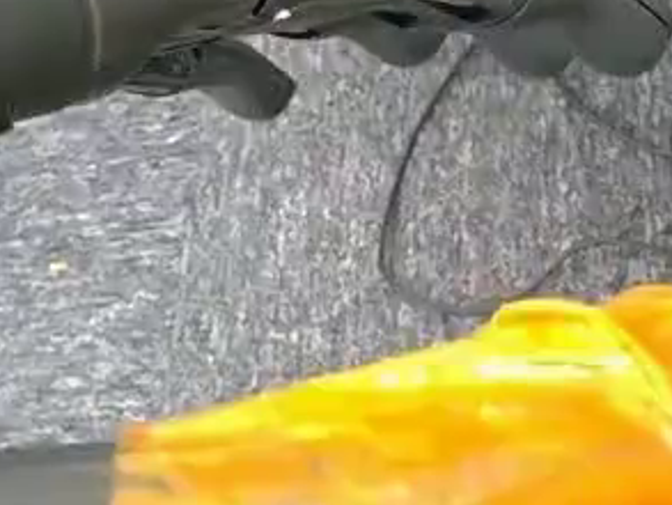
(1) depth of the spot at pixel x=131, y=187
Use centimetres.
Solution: 88.3 cm
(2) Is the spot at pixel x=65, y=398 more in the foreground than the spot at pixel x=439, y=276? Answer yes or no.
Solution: no
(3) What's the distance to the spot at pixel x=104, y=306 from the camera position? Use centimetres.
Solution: 85.1 cm
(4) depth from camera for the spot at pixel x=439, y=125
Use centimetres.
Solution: 75.6 cm
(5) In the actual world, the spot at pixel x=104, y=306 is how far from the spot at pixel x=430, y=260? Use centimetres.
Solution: 29.6 cm
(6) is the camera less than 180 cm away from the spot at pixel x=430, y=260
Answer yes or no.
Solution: yes
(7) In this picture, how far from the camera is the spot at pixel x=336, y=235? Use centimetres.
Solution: 76.7 cm
